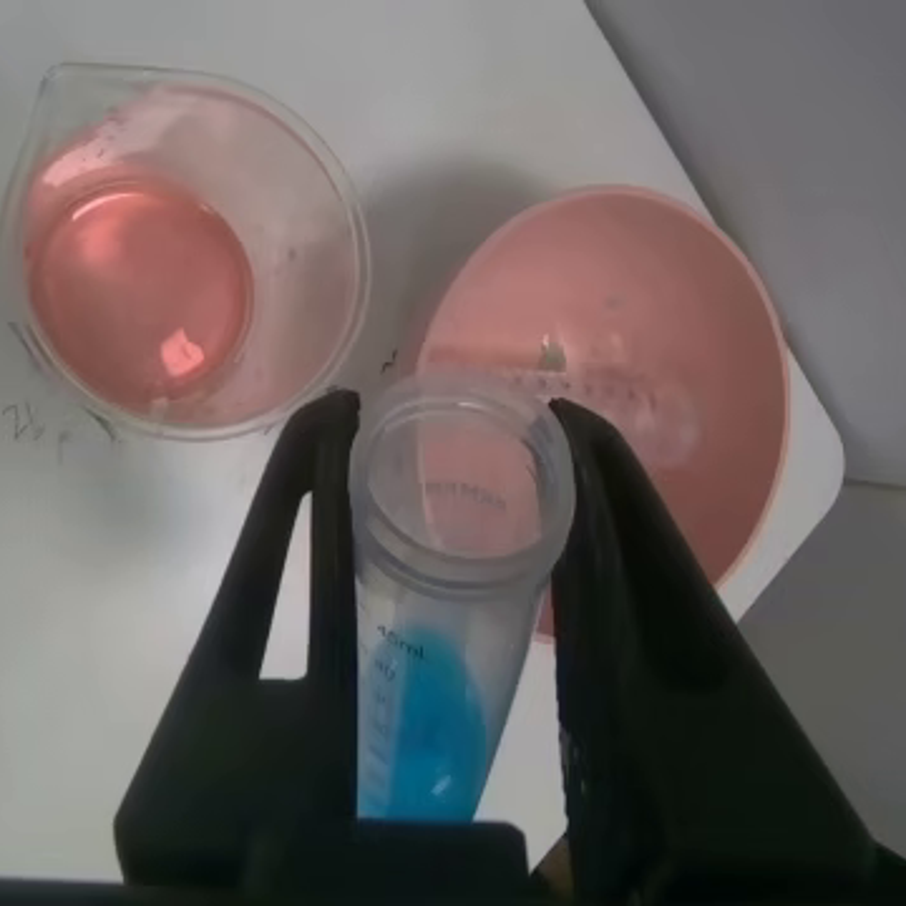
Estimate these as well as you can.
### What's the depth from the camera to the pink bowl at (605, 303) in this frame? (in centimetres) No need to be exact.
I'd say 31 cm.

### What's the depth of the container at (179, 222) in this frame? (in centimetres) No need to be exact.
I'd say 27 cm.

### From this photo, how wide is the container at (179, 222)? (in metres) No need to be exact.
About 0.12 m.

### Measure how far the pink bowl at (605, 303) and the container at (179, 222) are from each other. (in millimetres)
Approximately 159 mm.

